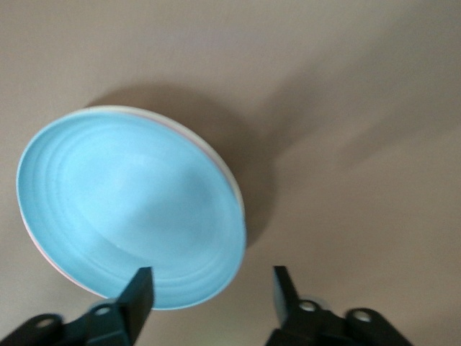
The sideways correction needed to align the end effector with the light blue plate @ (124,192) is 9 cm left.
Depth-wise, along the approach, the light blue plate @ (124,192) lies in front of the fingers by 9 cm.
